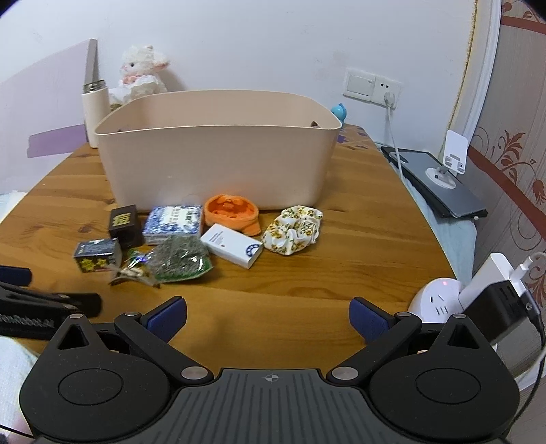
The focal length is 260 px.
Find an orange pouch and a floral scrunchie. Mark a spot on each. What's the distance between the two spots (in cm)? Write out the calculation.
Orange pouch: at (232, 212), depth ~ 29.7 cm
Floral scrunchie: at (293, 229), depth ~ 27.2 cm
Difference in the image plane ~ 7.3 cm
Depth difference = 29.7 - 27.2 = 2.5 cm
Total distance = sqrt(difference in the image plane**2 + depth difference**2) = sqrt(7.3**2 + 2.5**2) = 7.7 cm
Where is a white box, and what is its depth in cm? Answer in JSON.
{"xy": [234, 246], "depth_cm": 25.8}
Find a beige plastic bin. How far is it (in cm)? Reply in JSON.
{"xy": [218, 150], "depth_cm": 24.6}
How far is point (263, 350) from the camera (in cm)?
19.5
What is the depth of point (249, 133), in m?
0.24
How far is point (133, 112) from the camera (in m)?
0.33
